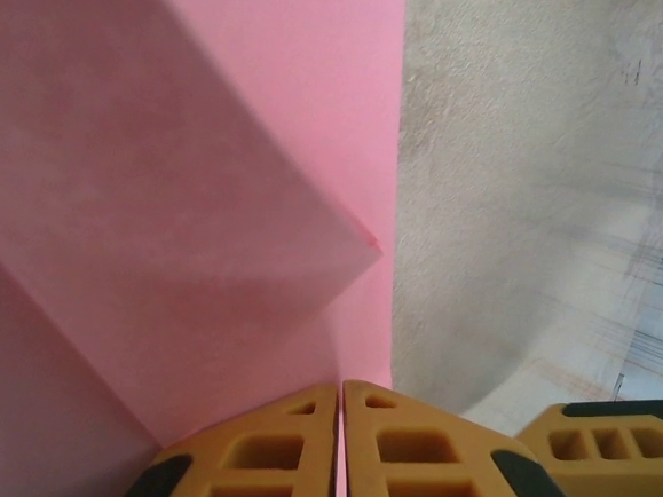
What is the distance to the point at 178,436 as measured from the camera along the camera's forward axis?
2.73 inches

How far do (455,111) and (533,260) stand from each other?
0.307 feet

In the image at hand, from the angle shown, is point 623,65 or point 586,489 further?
point 623,65

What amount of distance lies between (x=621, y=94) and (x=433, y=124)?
14.3cm

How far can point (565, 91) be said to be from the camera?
5.47 inches

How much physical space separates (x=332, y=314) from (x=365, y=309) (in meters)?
0.011

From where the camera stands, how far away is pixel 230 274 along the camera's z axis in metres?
0.066

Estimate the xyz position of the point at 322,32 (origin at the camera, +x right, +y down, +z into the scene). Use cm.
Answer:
(-0.1, -3.1, 6.4)

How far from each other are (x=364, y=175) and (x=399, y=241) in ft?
0.072

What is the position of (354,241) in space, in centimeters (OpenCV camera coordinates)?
(0.4, -0.1, 8.4)

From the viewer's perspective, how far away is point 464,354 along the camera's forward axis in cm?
14.8

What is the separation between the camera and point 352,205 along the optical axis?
0.081 metres

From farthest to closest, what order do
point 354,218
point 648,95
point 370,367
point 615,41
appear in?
point 648,95 → point 615,41 → point 370,367 → point 354,218

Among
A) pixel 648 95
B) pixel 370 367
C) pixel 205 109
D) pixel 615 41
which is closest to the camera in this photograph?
pixel 205 109

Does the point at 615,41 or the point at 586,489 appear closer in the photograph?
the point at 586,489

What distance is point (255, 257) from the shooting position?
0.224ft

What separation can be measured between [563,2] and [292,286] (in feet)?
0.362

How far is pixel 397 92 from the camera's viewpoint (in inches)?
3.19

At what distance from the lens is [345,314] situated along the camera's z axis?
90 mm

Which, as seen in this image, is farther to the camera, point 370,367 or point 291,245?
point 370,367

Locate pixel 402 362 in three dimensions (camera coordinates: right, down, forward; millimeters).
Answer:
(19, 30, 117)

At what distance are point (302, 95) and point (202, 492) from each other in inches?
2.17

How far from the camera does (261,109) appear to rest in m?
0.061
